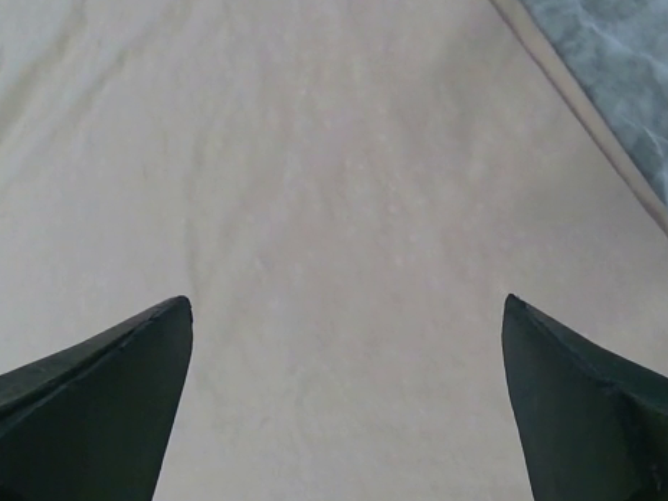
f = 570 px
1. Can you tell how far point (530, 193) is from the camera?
24.0 cm
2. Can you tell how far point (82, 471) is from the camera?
9.6 cm
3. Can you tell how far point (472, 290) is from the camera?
25.6 cm
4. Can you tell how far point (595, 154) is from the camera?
22.6 cm
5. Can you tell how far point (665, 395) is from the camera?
8.2 cm
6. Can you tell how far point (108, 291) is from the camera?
36.6 cm
